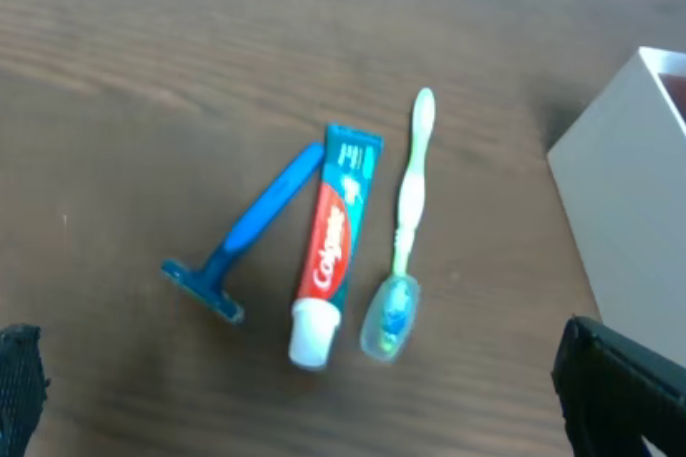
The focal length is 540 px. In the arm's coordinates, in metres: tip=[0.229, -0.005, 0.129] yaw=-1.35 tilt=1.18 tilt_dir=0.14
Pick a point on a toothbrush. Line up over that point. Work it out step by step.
Toothbrush: pixel (393, 307)
Where the gripper would land: below the picture
Offset right in the picture ≈ 0.072 m
Offset up in the picture ≈ 0.071 m
Picture right, in the arm's axes = (cos(yaw), sin(yaw)) = (cos(-1.35), sin(-1.35)) = (0.219, -0.976)
Picture up, in the arm's axes = (-sin(yaw), cos(yaw)) = (0.976, 0.219)
Move = offset right × picture right + offset up × picture up = 0.072 × (0.219, -0.976) + 0.071 × (0.976, 0.219) = (0.085, -0.055) m
New position = tip + move = (0.229, -0.005) + (0.085, -0.055) = (0.314, -0.060) m
Distance to move = √(0.085² + (-0.055)²) = 0.101 m
Already lined up (within 0.02 m)? 0.101 ≥ 0.02, so no
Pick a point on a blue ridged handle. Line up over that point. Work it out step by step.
Blue ridged handle: pixel (260, 214)
Where the gripper would land: below the picture
Offset right in the picture ≈ 0.012 m
Offset up in the picture ≈ 0.116 m
Picture right, in the arm's axes = (cos(yaw), sin(yaw)) = (cos(-1.35), sin(-1.35)) = (0.219, -0.976)
Picture up, in the arm's axes = (-sin(yaw), cos(yaw)) = (0.976, 0.219)
Move = offset right × picture right + offset up × picture up = 0.012 × (0.219, -0.976) + 0.116 × (0.976, 0.219) = (0.116, 0.014) m
New position = tip + move = (0.229, -0.005) + (0.116, 0.014) = (0.345, 0.009) m
Distance to move = √(0.116² + 0.014²) = 0.117 m
Already lined up (within 0.02 m)? 0.117 ≥ 0.02, so no
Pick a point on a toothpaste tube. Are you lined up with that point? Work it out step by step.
Toothpaste tube: pixel (353, 148)
Where the gripper would land: below the picture
Offset right in the picture ≈ 0.064 m
Offset up in the picture ≈ 0.171 m
Picture right, in the arm's axes = (cos(yaw), sin(yaw)) = (cos(-1.35), sin(-1.35)) = (0.219, -0.976)
Picture up, in the arm's axes = (-sin(yaw), cos(yaw)) = (0.976, 0.219)
Move = offset right × picture right + offset up × picture up = 0.064 × (0.219, -0.976) + 0.171 × (0.976, 0.219) = (0.181, -0.025) m
New position = tip + move = (0.229, -0.005) + (0.181, -0.025) = (0.410, -0.030) m
Distance to move = √(0.181² + (-0.025)²) = 0.183 m
Lined up (within 0.02 m)? 0.183 ≥ 0.02, so no
